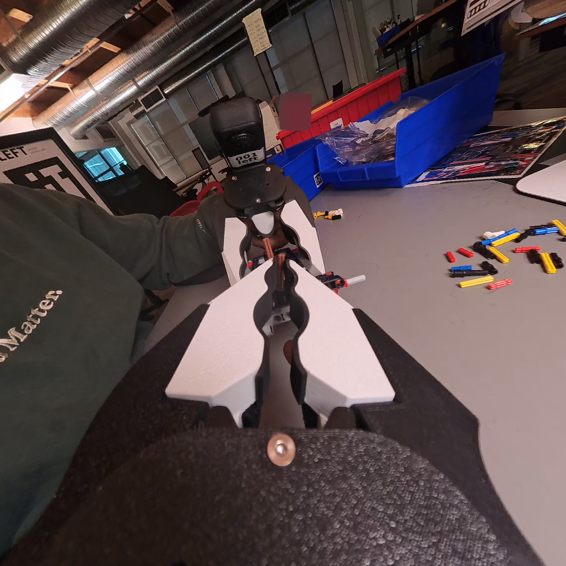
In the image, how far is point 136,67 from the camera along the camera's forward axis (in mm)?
4186

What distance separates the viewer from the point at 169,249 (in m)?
0.437

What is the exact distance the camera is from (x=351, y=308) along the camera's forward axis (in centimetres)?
9.5

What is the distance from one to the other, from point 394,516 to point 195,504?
0.035m

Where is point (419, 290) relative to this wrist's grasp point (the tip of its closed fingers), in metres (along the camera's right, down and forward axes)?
(0.131, 0.022, 0.075)

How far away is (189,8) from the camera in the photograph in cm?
393.7

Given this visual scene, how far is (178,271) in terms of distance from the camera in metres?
0.456

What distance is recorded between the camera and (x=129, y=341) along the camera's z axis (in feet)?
1.074

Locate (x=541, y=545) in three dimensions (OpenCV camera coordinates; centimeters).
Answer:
(10.7, 10.9, 9.8)

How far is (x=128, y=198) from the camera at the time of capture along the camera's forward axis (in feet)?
3.541

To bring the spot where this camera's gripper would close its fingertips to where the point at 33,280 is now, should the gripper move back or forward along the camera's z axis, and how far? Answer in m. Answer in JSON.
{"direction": "forward", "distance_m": 0.118}

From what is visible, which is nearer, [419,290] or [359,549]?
[359,549]

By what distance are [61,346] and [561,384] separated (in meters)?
0.420

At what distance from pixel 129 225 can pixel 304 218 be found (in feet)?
1.087

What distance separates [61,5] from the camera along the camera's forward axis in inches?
99.58

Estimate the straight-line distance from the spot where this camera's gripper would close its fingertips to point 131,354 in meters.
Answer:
0.316

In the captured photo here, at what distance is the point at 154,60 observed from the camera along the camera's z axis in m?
4.236

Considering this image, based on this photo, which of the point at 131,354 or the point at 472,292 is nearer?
the point at 472,292

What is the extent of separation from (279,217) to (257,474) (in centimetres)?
27.1

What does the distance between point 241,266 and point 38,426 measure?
23.7 cm

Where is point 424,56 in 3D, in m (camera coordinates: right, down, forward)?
(2.033, -3.245, 3.402)

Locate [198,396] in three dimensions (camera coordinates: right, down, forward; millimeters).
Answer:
(-23, 30, 63)

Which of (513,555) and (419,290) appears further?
(419,290)

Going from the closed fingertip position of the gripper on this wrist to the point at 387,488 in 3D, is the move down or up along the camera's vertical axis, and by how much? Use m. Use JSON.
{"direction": "down", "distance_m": 0.053}

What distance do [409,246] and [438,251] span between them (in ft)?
0.111

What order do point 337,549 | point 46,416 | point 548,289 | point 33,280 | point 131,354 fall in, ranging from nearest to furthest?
point 337,549
point 548,289
point 46,416
point 33,280
point 131,354

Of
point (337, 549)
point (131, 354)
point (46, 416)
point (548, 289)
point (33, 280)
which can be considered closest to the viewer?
point (337, 549)
